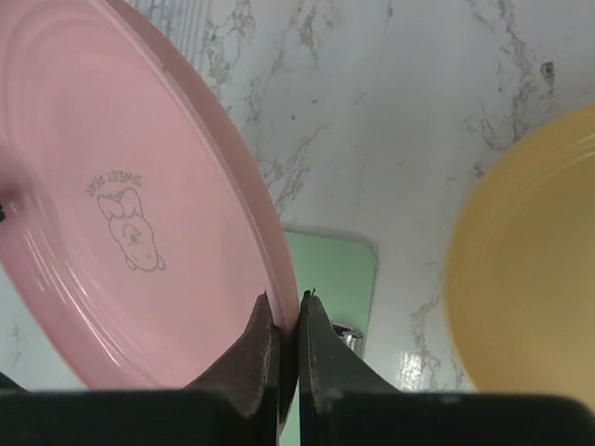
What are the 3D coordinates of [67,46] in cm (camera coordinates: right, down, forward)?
(-7.8, -6.0, 15.5)

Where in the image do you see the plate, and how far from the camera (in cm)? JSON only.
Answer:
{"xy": [103, 195], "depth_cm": 18.7}

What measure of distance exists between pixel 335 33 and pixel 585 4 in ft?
0.55

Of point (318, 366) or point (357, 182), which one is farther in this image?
point (357, 182)

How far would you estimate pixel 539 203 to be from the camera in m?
0.26

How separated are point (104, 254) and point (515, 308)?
0.22 meters

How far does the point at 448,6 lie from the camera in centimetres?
31.0

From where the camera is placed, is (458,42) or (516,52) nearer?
(516,52)

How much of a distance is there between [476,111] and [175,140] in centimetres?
21.7

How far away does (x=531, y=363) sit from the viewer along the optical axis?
9.87 inches

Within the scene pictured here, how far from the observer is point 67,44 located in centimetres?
15.4

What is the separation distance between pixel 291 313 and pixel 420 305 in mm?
202

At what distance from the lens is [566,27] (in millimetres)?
267

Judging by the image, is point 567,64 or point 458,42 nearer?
point 567,64

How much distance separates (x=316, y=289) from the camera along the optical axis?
0.34 metres

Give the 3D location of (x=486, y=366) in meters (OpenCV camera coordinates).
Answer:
(0.109, 0.083, 0.255)

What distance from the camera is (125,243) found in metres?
0.19

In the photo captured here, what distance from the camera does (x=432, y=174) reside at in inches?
11.97
